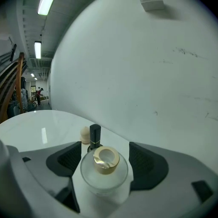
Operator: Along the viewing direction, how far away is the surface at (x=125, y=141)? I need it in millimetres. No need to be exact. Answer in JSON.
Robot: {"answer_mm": 243}
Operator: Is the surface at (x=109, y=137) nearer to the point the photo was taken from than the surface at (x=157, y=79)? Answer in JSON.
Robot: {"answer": false}
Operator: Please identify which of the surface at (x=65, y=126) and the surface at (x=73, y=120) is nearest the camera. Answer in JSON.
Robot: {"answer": "surface at (x=65, y=126)"}
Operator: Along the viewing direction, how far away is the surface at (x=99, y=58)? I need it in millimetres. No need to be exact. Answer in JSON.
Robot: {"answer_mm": 264}
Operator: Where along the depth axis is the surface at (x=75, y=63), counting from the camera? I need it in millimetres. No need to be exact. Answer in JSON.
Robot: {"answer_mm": 417}
